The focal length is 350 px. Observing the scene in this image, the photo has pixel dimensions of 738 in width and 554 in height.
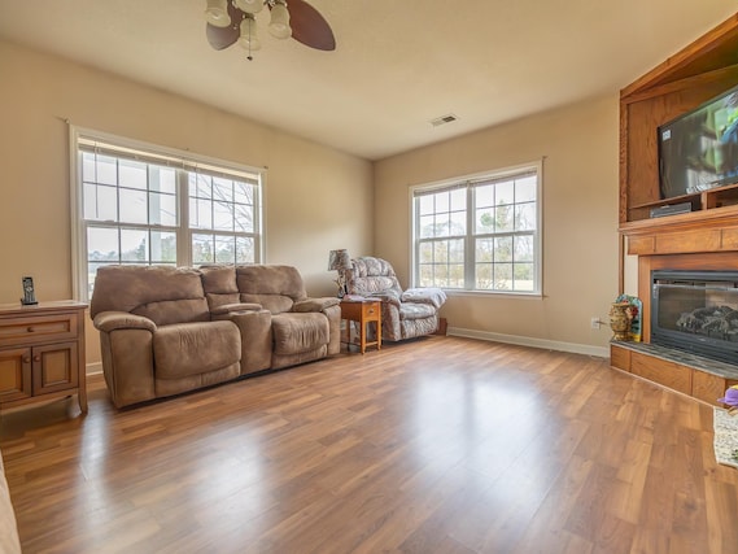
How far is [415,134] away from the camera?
4558 mm

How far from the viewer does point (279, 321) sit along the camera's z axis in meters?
3.21

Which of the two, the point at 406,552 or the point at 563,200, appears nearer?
the point at 406,552

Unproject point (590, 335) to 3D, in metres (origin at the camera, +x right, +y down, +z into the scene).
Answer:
(2.33, 0.61, 3.75)

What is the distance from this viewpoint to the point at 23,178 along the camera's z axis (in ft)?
8.84

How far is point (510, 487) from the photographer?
4.89ft

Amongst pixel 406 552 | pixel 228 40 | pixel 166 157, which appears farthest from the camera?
pixel 166 157

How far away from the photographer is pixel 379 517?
131 centimetres

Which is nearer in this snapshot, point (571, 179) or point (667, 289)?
point (667, 289)

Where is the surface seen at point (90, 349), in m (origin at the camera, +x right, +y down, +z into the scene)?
(-2.42, 0.63, 3.01)

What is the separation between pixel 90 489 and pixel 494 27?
350 centimetres

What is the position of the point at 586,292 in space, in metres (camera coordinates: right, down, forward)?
(2.30, 0.16, 3.76)

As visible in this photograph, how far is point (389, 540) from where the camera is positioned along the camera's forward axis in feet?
3.93

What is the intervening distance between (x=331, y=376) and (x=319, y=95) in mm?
2685

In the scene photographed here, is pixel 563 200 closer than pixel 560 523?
No

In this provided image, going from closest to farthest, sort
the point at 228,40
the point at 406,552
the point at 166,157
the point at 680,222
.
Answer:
1. the point at 406,552
2. the point at 228,40
3. the point at 680,222
4. the point at 166,157

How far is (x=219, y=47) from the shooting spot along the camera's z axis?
7.06ft

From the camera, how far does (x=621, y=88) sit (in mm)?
3389

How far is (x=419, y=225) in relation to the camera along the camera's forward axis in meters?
5.26

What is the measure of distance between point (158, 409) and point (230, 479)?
1.13 metres

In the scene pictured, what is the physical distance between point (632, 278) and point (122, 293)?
14.9 feet

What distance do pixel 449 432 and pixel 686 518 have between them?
38.8 inches

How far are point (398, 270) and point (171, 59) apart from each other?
3.69 m
